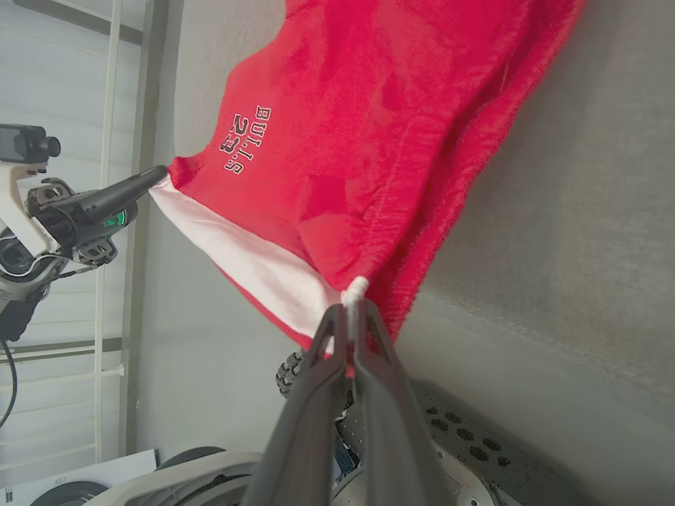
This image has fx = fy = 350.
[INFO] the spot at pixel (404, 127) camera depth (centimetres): 16.1
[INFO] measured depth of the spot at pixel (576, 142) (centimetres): 12.4
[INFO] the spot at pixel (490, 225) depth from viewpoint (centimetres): 15.6
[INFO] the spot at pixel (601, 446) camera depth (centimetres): 13.3
